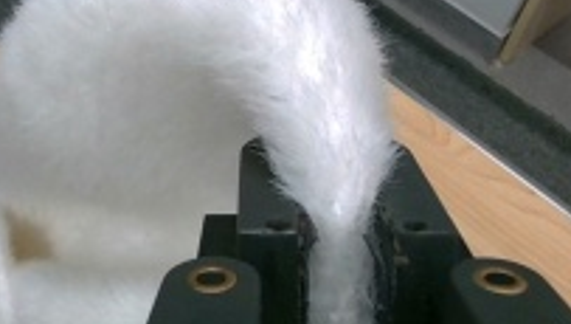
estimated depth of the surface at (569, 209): 48.6 in.
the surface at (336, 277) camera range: 3.4 in.
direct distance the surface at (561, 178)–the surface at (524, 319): 52.7 in.
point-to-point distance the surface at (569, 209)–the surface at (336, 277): 50.4 in.
